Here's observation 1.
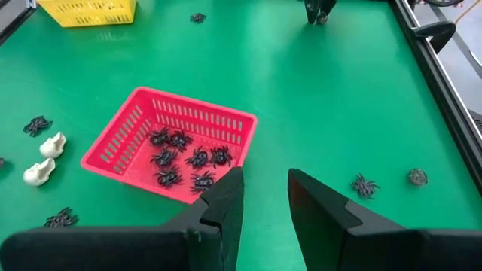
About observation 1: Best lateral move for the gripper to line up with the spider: right.
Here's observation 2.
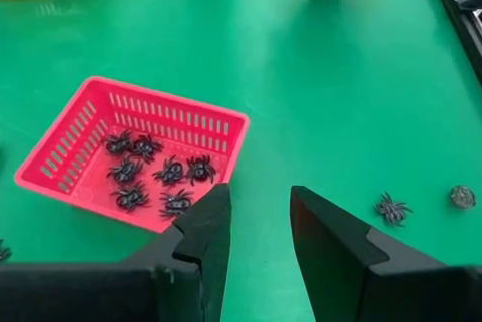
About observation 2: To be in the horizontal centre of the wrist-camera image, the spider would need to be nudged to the left.
